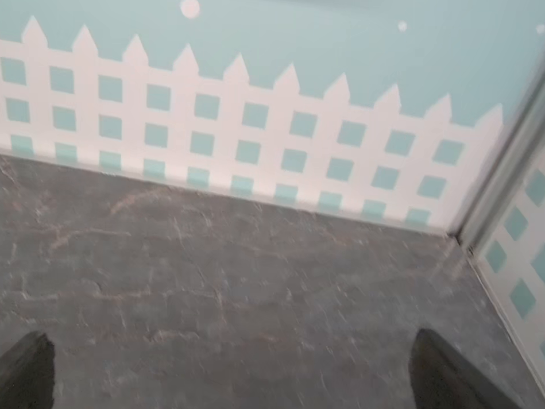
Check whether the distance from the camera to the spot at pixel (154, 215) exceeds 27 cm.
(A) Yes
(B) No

(A)

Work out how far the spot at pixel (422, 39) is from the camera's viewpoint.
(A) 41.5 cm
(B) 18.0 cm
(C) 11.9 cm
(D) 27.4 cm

(A)

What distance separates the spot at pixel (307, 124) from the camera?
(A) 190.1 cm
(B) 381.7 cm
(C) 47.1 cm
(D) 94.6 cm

(C)

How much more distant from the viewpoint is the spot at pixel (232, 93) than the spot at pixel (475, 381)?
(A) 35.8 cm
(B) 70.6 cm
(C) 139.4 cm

(A)

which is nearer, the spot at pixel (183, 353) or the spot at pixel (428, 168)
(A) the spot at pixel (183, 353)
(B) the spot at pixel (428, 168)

(A)

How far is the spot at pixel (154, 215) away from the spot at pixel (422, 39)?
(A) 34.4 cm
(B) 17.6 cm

(A)

